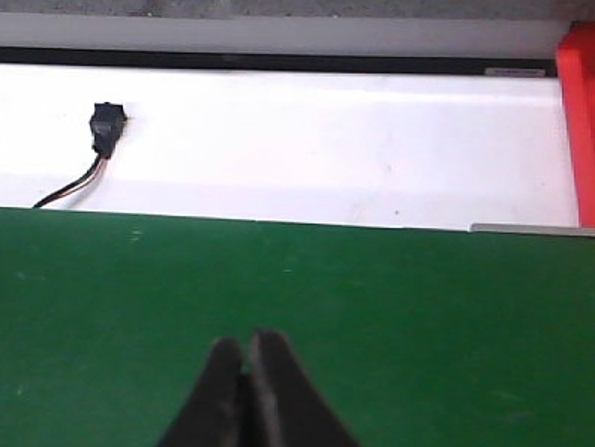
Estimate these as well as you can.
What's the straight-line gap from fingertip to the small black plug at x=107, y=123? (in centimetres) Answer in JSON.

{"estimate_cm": 40.7}

